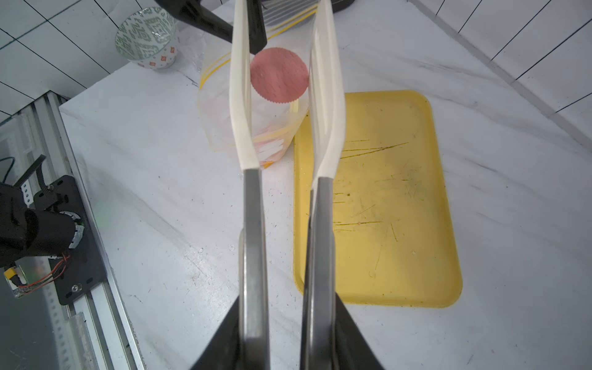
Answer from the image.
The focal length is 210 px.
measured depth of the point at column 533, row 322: 0.261 metres
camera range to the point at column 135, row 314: 0.309 metres
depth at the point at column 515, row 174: 0.308 metres
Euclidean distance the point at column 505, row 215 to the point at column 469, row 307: 0.134 metres
